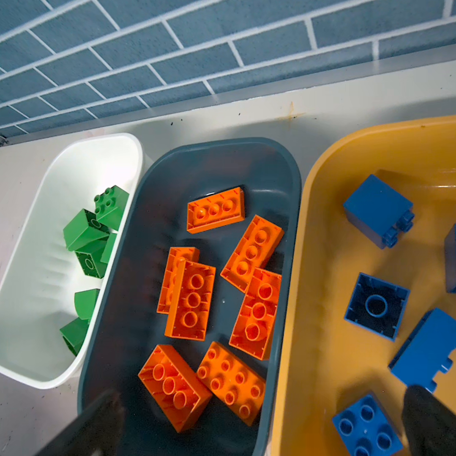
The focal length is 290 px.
If I poke the right side of the chunky blue plastic brick seen at x=363, y=425, as seen in the image, does it move closer to the orange brick seen at x=182, y=395? yes
In a mirror-image copy of this picture, where would the chunky blue plastic brick seen at x=363, y=425 be relative to the orange brick seen at x=182, y=395: right or left? left
